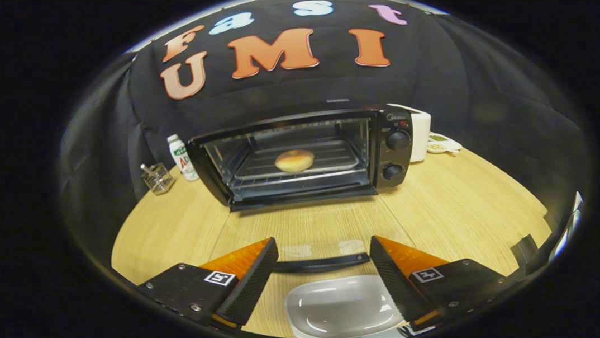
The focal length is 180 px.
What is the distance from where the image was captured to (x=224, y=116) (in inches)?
31.79

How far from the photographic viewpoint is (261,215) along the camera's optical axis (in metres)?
0.357

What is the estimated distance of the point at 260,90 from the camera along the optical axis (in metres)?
0.735

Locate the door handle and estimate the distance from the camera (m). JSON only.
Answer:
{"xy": [320, 263], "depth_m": 0.212}

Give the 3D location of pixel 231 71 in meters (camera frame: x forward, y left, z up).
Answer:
(0.677, 0.329, 0.506)

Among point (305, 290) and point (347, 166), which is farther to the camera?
point (347, 166)

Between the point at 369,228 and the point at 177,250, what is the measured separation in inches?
15.43

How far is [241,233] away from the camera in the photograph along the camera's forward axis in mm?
317

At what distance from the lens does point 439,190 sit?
1.045 feet

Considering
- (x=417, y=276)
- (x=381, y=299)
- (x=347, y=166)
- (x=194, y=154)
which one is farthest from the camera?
(x=347, y=166)

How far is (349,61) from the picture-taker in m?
0.630

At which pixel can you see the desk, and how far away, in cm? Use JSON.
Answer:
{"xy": [463, 210], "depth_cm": 24.6}

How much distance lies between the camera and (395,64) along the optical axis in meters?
0.604

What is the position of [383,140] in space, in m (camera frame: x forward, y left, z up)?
(0.257, -0.127, 0.053)

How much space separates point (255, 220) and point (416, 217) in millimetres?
310

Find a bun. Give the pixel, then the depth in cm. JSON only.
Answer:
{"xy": [294, 160], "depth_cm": 32.5}

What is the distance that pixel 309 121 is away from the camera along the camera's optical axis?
0.251 meters

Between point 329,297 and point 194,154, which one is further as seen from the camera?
point 194,154

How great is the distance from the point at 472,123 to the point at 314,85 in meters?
0.950

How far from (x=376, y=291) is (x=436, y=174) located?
0.366 meters
